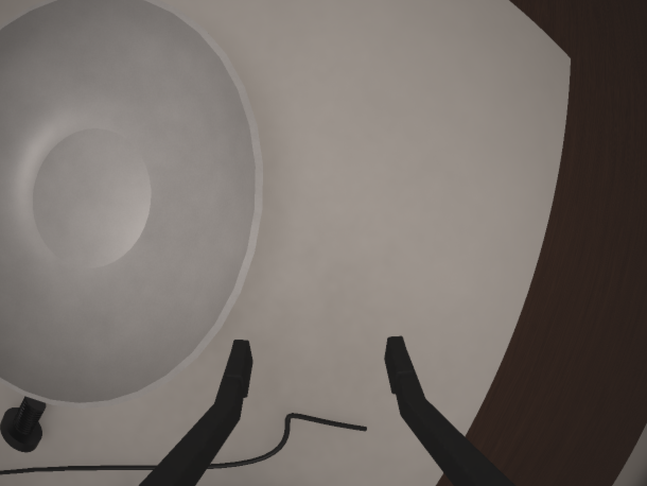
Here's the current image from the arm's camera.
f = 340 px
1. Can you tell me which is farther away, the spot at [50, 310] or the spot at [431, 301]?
The spot at [431, 301].
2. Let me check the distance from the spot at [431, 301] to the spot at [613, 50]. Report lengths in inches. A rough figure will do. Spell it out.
Ninety-five inches.
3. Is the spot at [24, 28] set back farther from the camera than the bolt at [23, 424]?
No.
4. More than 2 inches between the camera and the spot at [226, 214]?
Yes.
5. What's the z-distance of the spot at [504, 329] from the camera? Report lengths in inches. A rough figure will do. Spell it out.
Nine inches.
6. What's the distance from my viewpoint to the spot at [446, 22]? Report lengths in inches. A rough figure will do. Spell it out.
Eight inches.
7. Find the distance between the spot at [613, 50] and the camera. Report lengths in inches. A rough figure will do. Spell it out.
Fifty-two inches.
